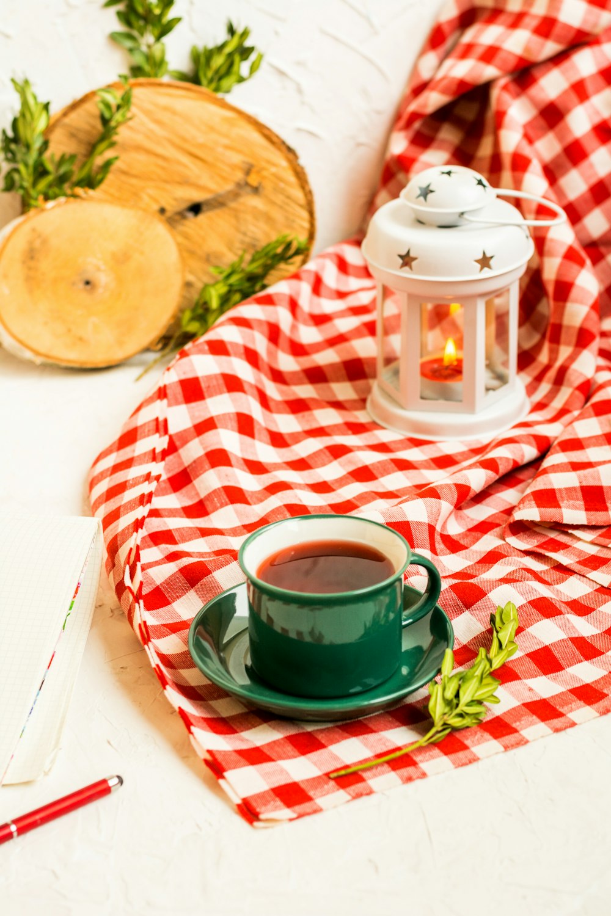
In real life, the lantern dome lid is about 94 millimetres long.
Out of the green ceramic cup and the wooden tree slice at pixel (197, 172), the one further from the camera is the wooden tree slice.
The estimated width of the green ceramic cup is 88 millimetres.
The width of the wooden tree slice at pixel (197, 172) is 197 millimetres.
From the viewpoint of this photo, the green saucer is 654 millimetres away.
